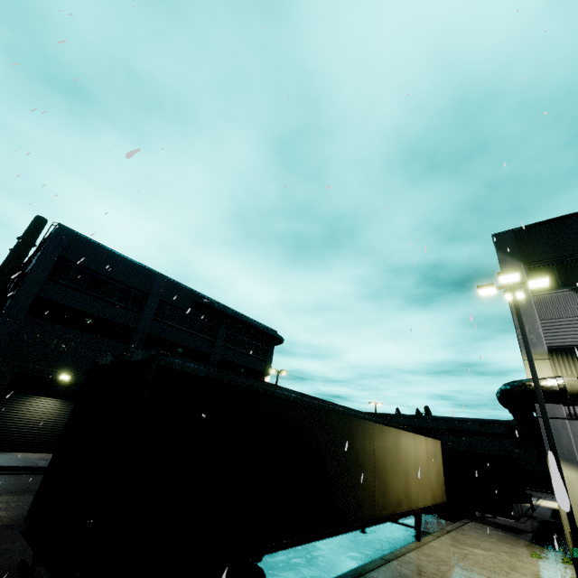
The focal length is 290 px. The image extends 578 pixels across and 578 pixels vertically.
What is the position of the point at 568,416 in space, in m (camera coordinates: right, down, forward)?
(11.85, 5.42, 12.25)

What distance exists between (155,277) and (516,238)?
27.3 metres

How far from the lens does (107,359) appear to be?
5.61 metres

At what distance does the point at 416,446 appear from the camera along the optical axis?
11750 mm

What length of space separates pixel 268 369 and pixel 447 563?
2762 centimetres

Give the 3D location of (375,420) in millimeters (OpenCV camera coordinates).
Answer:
(2805, 4273, 9398)

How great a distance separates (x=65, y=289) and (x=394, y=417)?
2785 inches

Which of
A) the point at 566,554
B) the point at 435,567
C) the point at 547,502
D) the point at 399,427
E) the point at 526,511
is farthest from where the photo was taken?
the point at 547,502

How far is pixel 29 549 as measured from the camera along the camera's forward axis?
6848mm

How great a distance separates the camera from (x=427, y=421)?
64.9 meters

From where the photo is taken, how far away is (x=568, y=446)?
11.8m

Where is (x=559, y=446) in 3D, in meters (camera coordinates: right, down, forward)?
(11.14, 6.49, 11.91)

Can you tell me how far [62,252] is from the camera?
21641 mm

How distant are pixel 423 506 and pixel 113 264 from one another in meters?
26.0

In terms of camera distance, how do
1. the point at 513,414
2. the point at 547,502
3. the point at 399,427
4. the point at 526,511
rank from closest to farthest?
the point at 399,427, the point at 513,414, the point at 526,511, the point at 547,502

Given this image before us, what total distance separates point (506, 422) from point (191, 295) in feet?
210

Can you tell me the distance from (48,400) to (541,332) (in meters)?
29.5

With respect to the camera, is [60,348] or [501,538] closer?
[501,538]

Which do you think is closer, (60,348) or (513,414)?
(513,414)

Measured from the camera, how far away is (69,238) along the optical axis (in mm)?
22125

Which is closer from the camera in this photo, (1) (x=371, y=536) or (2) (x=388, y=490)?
(2) (x=388, y=490)

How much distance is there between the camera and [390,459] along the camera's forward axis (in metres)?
9.71

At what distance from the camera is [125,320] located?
78.9 feet
